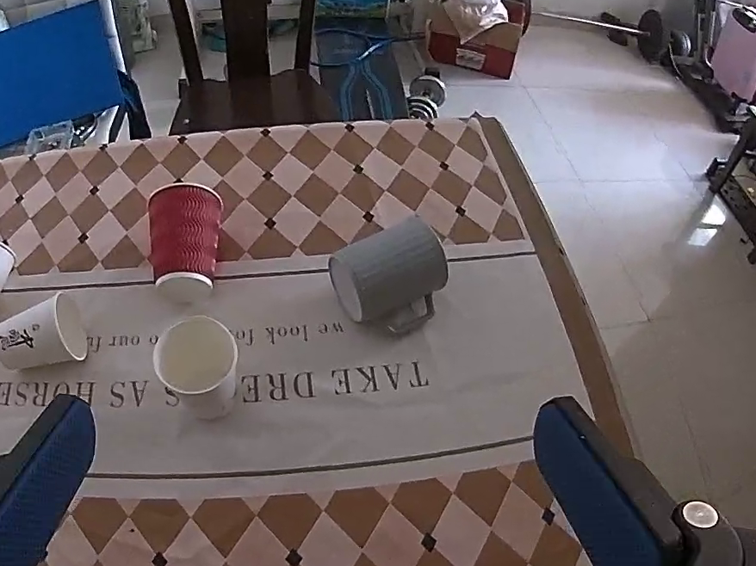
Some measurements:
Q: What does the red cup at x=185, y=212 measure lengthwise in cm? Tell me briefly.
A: Estimated 13.2 centimetres.
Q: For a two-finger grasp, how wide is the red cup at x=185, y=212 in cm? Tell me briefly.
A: About 7.6 centimetres, judging by the image.
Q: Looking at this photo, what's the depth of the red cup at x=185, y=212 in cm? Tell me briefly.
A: Maybe 57.3 centimetres.
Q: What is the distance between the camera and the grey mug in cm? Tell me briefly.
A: Approximately 52.5 centimetres.
